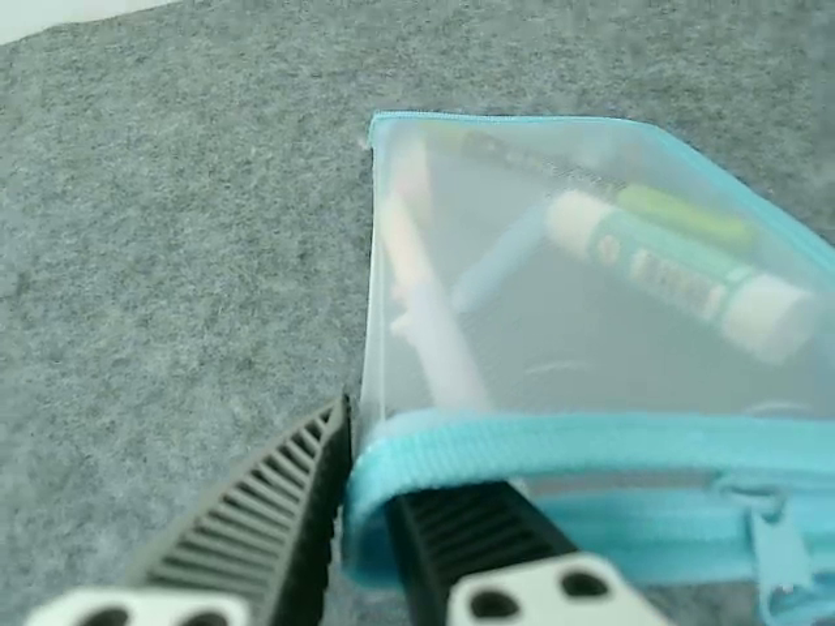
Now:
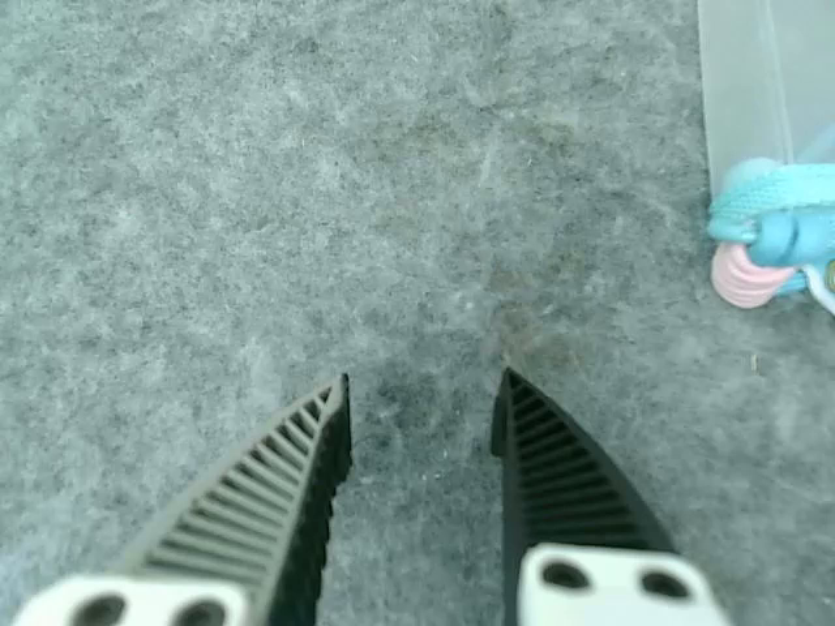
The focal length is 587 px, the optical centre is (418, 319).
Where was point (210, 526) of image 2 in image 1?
on the gripper
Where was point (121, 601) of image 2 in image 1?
on the gripper
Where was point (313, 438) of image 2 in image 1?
on the gripper
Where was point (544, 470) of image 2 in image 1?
on the gripper
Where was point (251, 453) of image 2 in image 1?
on the gripper
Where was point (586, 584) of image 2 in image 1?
on the gripper
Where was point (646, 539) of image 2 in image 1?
on the gripper
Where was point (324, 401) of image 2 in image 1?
on the gripper
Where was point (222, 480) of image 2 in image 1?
on the gripper
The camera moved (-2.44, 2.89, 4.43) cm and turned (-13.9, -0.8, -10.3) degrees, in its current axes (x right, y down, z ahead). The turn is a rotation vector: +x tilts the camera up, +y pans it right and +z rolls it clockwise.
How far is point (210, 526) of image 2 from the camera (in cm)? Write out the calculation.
In image 1: it moves with the camera, so can't triangulate
Depth by eye ≈ 8.8 cm
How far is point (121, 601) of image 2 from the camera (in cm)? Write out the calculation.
In image 1: it moves with the camera, so can't triangulate
Depth by eye ≈ 7.3 cm
